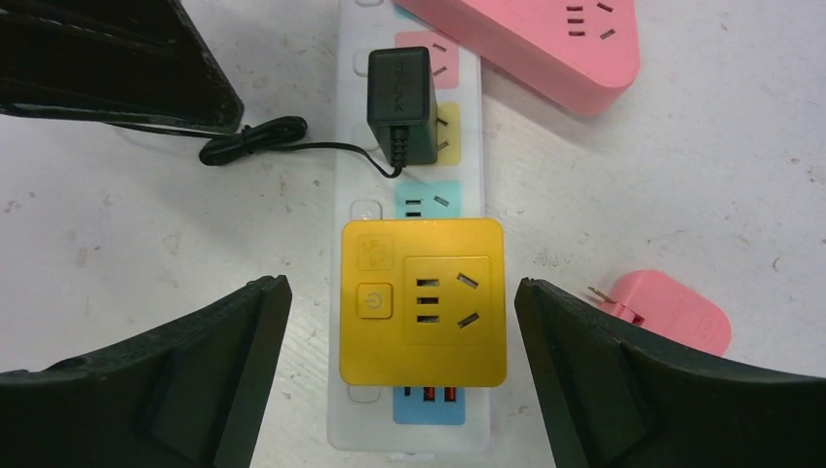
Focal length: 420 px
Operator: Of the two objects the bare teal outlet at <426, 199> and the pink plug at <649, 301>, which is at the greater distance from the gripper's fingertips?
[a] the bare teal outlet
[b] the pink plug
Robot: b
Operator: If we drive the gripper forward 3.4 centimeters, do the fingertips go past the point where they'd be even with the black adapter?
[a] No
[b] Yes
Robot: a
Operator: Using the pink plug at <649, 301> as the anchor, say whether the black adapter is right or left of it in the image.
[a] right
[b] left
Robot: b
